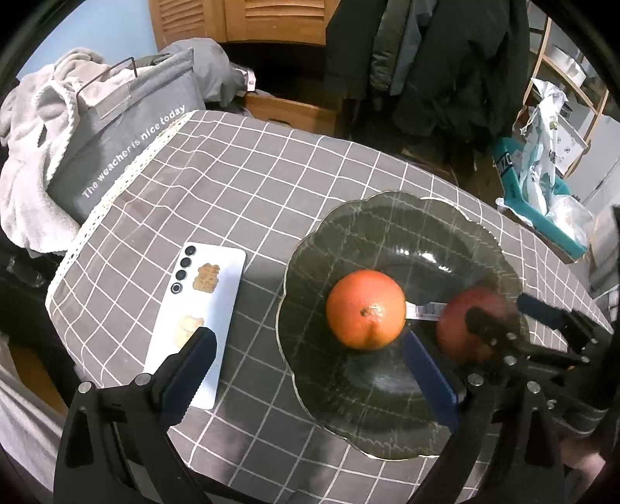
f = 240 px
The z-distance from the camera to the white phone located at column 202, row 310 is 20.0 cm.
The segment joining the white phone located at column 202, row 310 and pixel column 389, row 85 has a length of 53.5 cm.
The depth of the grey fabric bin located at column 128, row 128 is 24.1 cm.
